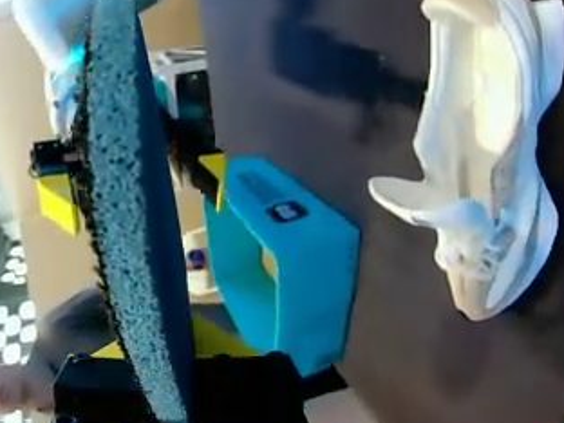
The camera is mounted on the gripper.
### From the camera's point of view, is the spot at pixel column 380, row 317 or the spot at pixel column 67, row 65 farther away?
The more distant is the spot at pixel column 380, row 317.

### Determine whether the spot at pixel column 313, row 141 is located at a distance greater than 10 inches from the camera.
Yes.

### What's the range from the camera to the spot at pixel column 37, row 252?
That's 89.7 inches.

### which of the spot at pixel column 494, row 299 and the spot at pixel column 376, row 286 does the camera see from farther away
It would be the spot at pixel column 376, row 286.

